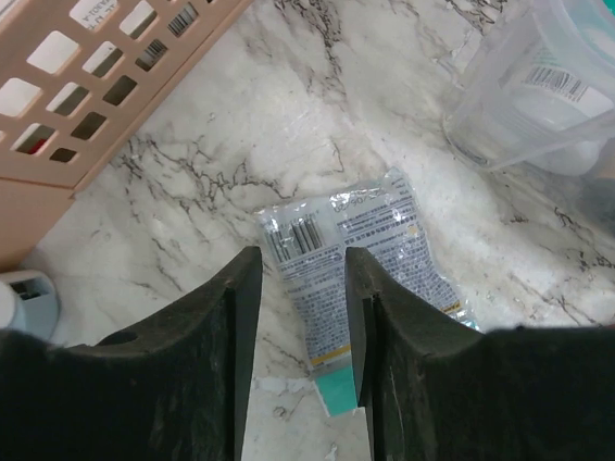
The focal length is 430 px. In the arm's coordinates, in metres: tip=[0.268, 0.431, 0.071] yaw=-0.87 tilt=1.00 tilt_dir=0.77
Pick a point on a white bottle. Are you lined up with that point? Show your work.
White bottle: pixel (546, 91)
Where the gripper would land if lowered vertically: (316, 253)
Gap right in the picture ≈ 0.087 m
Gap up in the picture ≈ 0.056 m
Picture right, in the arm's axes = (cos(yaw), sin(yaw)) = (cos(-0.87), sin(-0.87)) = (0.645, -0.764)
Picture up, in the arm's axes = (-sin(yaw), cos(yaw)) = (0.764, 0.645)
Move = gap right × picture right + gap up × picture up = 0.087 × (0.645, -0.764) + 0.056 × (0.764, 0.645) = (0.099, -0.030) m
Goal = tip + move = (0.268, 0.431) + (0.099, -0.030) = (0.367, 0.401) m
Distance to move = √(0.099² + (-0.030)²) = 0.103 m
Lined up (within 0.02 m)? 0.103 ≥ 0.02, so no
